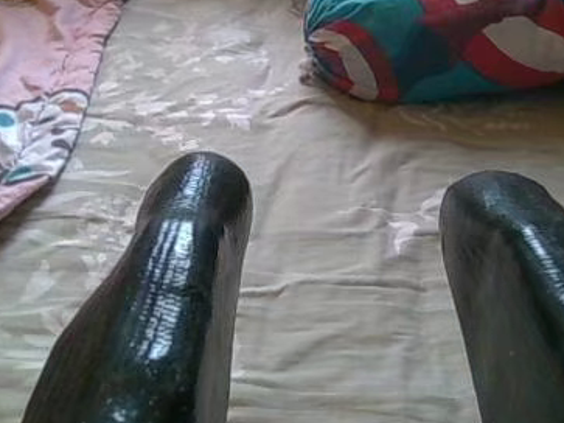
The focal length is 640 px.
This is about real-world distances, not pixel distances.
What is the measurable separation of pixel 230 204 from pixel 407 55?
766mm

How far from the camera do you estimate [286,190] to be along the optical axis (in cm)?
71.1

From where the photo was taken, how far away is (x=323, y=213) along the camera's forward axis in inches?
26.96

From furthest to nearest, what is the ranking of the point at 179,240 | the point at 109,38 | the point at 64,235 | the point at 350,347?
the point at 109,38
the point at 64,235
the point at 350,347
the point at 179,240

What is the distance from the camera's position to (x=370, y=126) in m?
0.83

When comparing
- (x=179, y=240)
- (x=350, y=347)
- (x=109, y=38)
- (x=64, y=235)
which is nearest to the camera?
(x=179, y=240)

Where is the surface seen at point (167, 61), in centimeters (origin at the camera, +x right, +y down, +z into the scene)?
(-17.4, -22.5, 92.4)

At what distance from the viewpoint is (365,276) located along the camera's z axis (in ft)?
2.03

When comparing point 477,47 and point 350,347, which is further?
point 477,47

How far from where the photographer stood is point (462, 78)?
0.84 metres

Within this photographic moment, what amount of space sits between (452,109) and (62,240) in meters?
0.55

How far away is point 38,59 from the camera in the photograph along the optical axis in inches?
33.73

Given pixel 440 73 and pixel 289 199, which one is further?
pixel 440 73

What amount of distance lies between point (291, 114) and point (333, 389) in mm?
423

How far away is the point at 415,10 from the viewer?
79.6 cm

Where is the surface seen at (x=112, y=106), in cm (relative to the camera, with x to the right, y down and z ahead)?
(-22.1, -13.7, 80.9)

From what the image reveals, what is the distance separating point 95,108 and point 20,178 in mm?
178

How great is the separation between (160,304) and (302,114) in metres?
0.79

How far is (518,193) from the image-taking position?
8.8 cm

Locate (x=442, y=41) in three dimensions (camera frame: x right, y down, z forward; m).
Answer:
(0.211, -0.226, 0.805)

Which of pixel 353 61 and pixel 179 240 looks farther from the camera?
pixel 353 61

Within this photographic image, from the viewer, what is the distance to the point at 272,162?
29.55 inches

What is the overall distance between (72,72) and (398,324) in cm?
55.6
